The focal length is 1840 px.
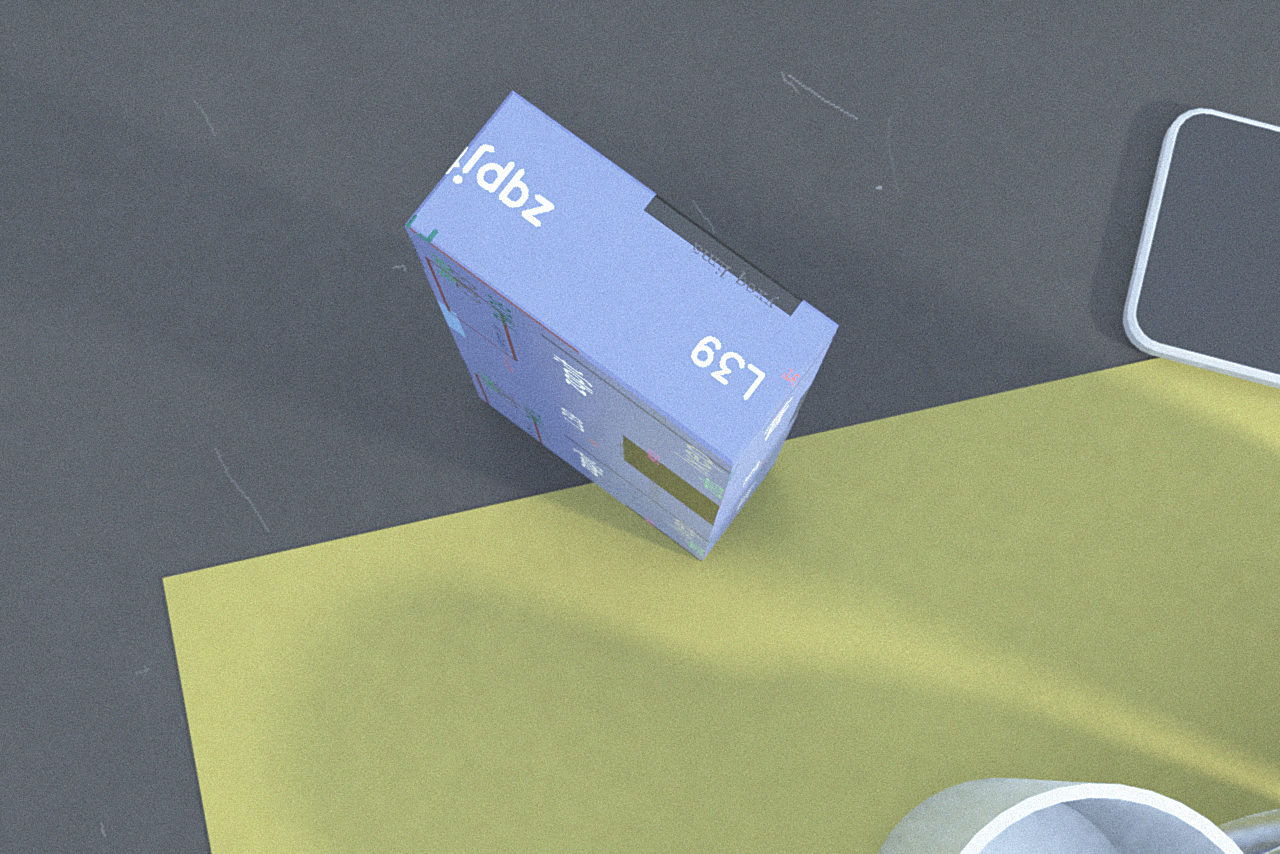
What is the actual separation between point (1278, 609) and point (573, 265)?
266 mm

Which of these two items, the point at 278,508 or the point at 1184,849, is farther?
the point at 278,508

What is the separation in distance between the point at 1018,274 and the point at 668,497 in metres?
0.150

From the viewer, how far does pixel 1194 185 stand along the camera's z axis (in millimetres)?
532

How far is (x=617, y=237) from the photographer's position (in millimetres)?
356

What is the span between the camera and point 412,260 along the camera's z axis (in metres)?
0.537

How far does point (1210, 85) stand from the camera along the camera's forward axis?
1.795 feet

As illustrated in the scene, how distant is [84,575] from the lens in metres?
0.521

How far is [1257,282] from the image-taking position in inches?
20.75

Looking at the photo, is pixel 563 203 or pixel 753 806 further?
pixel 753 806

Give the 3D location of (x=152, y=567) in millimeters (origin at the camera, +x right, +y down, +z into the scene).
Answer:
(-138, 40, 522)

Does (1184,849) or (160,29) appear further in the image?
(160,29)

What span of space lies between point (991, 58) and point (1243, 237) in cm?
9.0

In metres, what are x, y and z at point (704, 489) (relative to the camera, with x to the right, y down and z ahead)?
(0.014, 0.013, 0.397)

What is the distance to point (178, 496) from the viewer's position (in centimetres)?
52.5

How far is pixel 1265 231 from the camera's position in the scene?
530 millimetres

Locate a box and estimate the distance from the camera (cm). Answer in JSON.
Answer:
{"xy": [615, 324], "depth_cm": 35.3}

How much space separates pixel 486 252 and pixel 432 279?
1.61 inches
